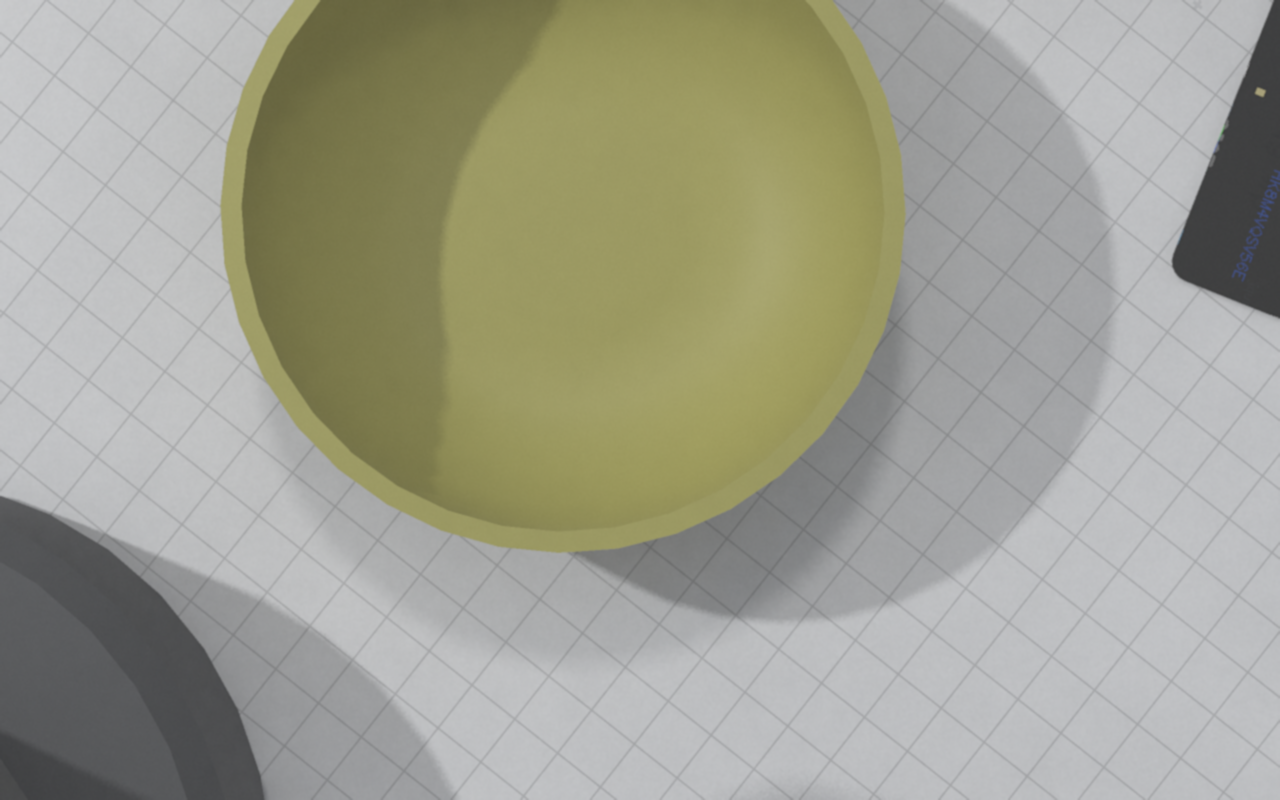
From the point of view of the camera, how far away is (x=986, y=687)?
33.4 cm

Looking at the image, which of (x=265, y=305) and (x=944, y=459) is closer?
(x=265, y=305)

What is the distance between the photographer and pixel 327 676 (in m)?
0.334

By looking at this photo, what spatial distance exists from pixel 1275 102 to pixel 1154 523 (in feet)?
0.221

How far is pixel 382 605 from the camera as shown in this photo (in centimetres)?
33.4

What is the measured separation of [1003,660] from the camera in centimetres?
33.4

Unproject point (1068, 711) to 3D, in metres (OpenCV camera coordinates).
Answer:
(0.066, 0.048, 0.334)

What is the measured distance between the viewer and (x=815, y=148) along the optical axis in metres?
0.323

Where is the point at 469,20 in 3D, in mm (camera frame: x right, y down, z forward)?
(-26, -57, 328)

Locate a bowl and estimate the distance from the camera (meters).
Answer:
(562,251), 0.332 meters

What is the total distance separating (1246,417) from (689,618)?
9.1 cm

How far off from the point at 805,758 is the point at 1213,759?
62 mm

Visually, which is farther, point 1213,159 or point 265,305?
point 1213,159

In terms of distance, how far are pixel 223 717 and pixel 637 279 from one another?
0.090 meters

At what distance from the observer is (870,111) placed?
12.13 inches

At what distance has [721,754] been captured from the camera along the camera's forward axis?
334mm

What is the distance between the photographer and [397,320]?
1.082 feet
